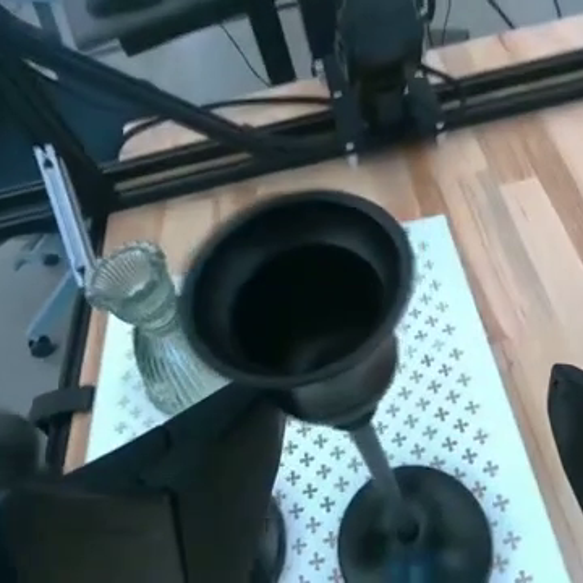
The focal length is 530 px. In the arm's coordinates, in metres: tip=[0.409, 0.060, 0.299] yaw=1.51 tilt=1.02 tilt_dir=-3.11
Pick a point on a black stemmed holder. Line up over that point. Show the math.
Black stemmed holder: pixel (418, 525)
Spot straight below the gripper: (449, 539)
Gap right in the image ~ -0.012 m
Gap up in the image ~ 0.004 m
Image right, in the arm's axes = (cos(yaw), sin(yaw)) = (cos(1.51), sin(1.51)) = (0.061, 0.998)
Image up, in the arm's axes = (-sin(yaw), cos(yaw)) = (-0.998, 0.061)
Move = gap right * image right + gap up * image up = -0.012 * (0.061, 0.998) + 0.004 * (-0.998, 0.061) = (-0.005, -0.012) m
Goal = tip + move = (0.409, 0.060) + (-0.005, -0.012) = (0.404, 0.048) m
Distance to move = sqrt((-0.005)**2 + (-0.012)**2) = 0.013 m
Lined up already (within 0.02 m)? 0.013 < 0.02, so yes
